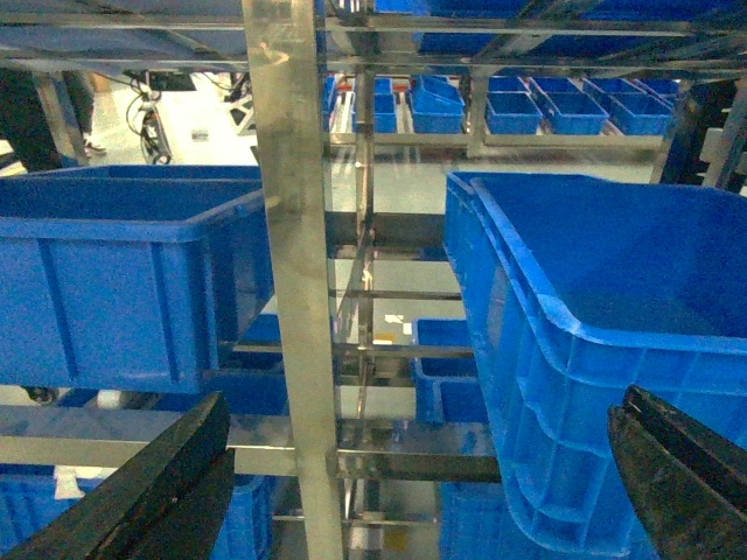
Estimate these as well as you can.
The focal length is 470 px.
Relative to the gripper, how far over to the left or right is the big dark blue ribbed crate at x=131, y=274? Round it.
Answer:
24cm to the left
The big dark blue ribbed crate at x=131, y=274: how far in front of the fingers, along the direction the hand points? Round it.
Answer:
30cm
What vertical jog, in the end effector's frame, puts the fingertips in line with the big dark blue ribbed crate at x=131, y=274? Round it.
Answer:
13cm down
